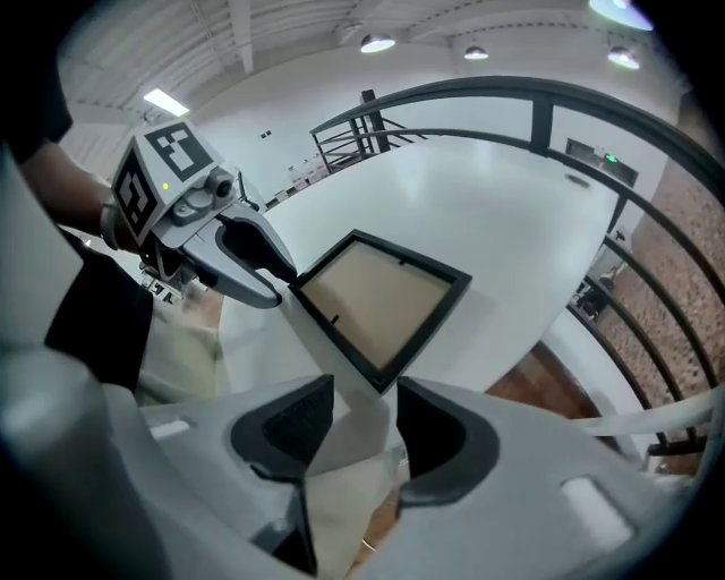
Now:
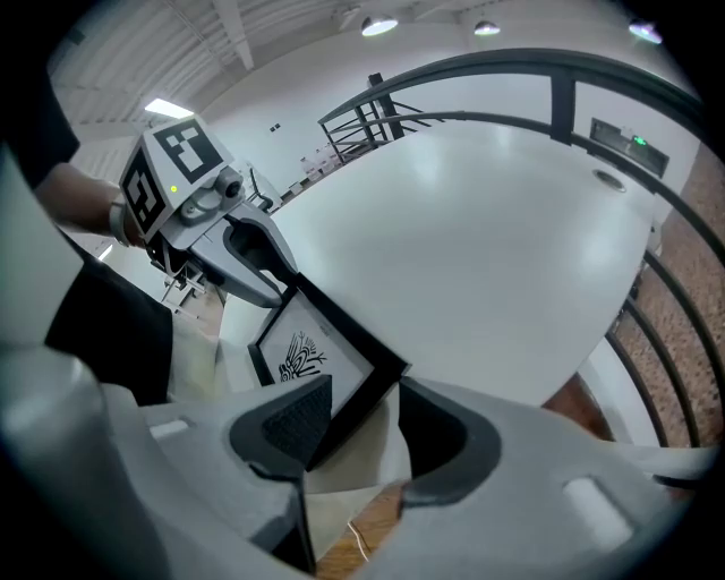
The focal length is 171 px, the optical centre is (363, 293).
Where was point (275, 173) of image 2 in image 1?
[262, 180]
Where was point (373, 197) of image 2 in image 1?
[389, 194]
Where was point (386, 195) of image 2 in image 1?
[403, 192]
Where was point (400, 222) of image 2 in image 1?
[423, 213]
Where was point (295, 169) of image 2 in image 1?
[281, 177]
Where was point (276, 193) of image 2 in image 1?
[262, 199]
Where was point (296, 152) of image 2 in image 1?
[284, 160]
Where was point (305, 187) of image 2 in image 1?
[290, 195]
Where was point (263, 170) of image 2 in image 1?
[250, 176]
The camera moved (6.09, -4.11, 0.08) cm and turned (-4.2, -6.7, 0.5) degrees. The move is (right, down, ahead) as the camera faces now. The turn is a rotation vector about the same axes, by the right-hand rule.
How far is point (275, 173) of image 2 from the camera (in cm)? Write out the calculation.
Match in image 1: (262, 180)
Lens distortion: too large to triangulate
Estimated depth ≈ 291.2 cm
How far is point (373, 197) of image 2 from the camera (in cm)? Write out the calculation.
Match in image 1: (389, 194)
Lens distortion: too large to triangulate
Estimated depth ≈ 25.7 cm
